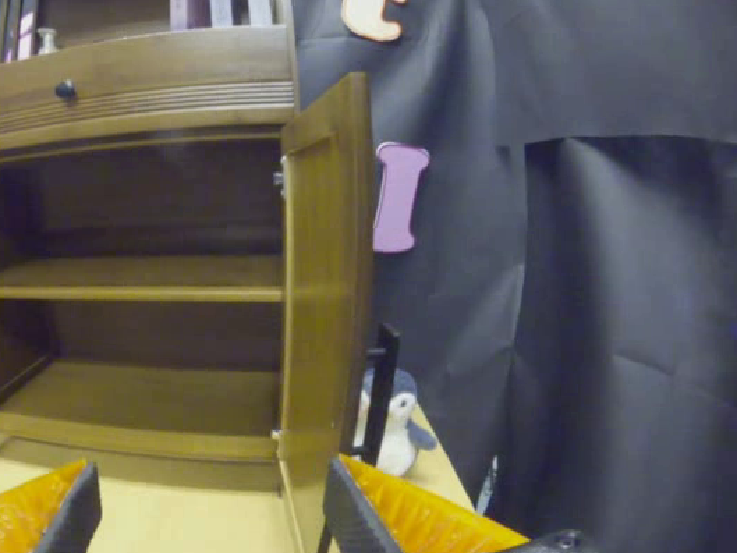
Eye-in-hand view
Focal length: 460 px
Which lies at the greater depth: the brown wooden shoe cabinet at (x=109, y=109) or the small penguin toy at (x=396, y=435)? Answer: My answer is the small penguin toy.
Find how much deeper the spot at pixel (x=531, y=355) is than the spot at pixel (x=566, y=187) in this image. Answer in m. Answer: Around 0.180 metres deeper.
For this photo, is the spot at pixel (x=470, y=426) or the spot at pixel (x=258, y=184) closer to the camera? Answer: The spot at pixel (x=258, y=184) is closer.
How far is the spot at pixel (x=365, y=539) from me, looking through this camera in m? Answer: 0.104 metres from the camera.
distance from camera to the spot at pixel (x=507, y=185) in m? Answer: Estimated at 1.161 metres.
